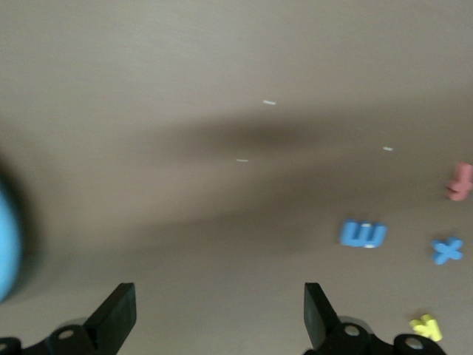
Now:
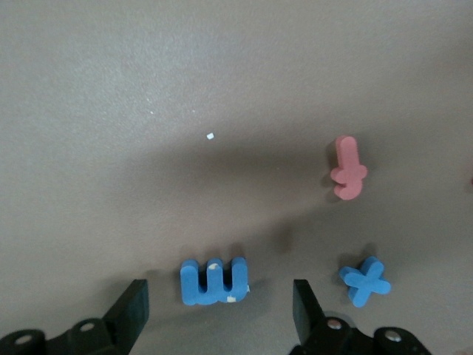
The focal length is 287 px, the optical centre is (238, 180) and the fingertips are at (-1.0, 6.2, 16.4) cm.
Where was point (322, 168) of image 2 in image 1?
[442, 178]
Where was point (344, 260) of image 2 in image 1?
[436, 235]
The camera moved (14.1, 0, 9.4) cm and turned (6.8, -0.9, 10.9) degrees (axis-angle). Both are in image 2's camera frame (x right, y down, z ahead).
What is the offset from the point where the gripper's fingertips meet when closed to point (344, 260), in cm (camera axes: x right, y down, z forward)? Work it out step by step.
Same point in image 1: (436, 235)
Lens distortion: small
Without the rotation = (436, 235) rotated by (-6.8, 0.9, -10.9) degrees = (458, 231)
Disparity in x = 458 - 344 = 114 px
Pixels from centre = 458 - 238 = 220 px
Depth = (focal length × move right - pixels from centre × move ahead) / disparity = (287 × 14.1 - 220 × 9.4) / 114 = (4046.7 - 2068) / 114 = 1978.7 / 114 = 17.4 cm
Right of the camera = (x - centre x) × depth / focal length = (344 - 238) × 17.4 / 287 = 6.4 cm
Down from the camera = (y - centre y) × depth / focal length = (260 - 180) × 17.4 / 287 = 4.9 cm
Offset = (right, down, depth) - fingertips = (6.4, 4.9, 17.4) - (-1.0, 6.2, 16.4) = (7.4, -1.3, 1.0) cm
Between the fingers? no
